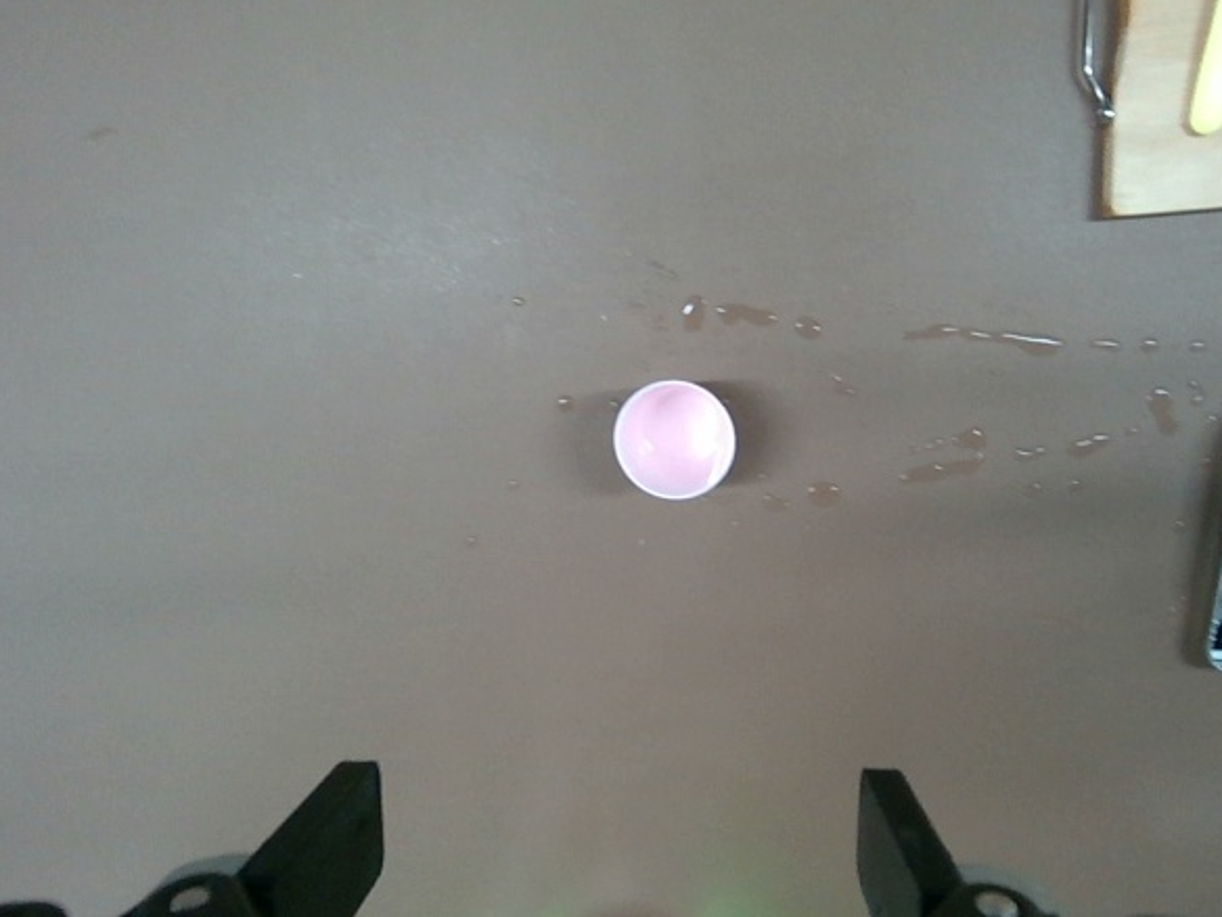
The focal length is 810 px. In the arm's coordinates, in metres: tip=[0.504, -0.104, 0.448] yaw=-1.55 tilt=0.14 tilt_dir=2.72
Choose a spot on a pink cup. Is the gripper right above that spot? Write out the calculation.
Pink cup: at (674, 440)
Spot straight below the gripper: (692, 479)
Error right in the picture ≈ -0.013 m
Error up in the picture ≈ 0.023 m
Picture right, in the arm's axes = (cos(yaw), sin(yaw)) = (cos(-1.55), sin(-1.55)) = (0.021, -1.000)
Picture up, in the arm's axes = (-sin(yaw), cos(yaw)) = (1.000, 0.021)
Move = error right × picture right + error up × picture up = -0.013 × (0.021, -1.000) + 0.023 × (1.000, 0.021) = (0.023, 0.013) m
Target = tip + move = (0.504, -0.104) + (0.023, 0.013) = (0.527, -0.091) m
Distance to move = √(0.023² + 0.013²) = 0.026 m
Lined up (within 0.02 m)? 0.026 ≥ 0.02, so no
